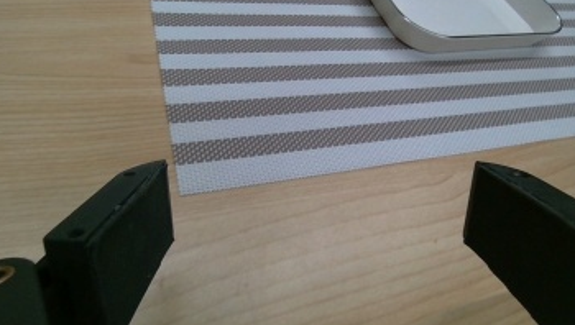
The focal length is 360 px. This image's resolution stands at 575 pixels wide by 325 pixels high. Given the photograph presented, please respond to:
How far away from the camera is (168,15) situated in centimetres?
20.3

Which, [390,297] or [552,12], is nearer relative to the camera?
[390,297]

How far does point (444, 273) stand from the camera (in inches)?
6.12

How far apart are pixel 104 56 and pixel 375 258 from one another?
0.527ft

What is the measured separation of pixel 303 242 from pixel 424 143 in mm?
93

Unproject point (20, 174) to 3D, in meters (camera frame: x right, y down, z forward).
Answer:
(-0.103, 0.005, 0.137)

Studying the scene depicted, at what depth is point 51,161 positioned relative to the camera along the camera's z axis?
142mm

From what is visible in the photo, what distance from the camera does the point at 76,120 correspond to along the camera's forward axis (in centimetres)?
15.4

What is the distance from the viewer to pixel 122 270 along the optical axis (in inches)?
2.79

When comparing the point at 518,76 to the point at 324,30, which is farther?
the point at 518,76

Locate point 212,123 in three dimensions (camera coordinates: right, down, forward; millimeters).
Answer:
(-35, -18, 170)

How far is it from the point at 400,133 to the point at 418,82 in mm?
48

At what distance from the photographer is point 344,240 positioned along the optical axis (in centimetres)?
15.3

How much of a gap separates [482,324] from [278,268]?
8.8 centimetres

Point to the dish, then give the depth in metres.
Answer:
(457, 2), 0.287 metres

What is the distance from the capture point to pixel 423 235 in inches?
6.43

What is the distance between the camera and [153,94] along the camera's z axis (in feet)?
0.56

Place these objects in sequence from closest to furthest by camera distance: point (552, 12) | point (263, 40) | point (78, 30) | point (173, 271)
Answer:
point (173, 271) → point (78, 30) → point (263, 40) → point (552, 12)
